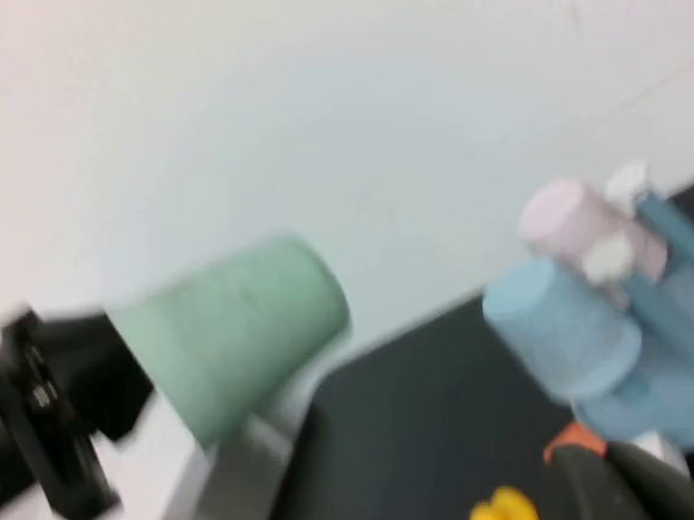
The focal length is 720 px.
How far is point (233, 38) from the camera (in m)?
0.54
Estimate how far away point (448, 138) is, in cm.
55.1
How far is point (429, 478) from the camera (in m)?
0.54
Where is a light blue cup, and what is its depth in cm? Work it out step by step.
Pixel: (576, 343)
Edge pixels: (507, 274), (616, 383)
Size in pixels = sqrt((616 - 507)^2 + (383 - 274)^2) = 154 px
Physical size: about 8.2 cm
Distance from the camera = focal length * physical size / size in pixels = 720 * 8.2 / 154 = 38.3 cm
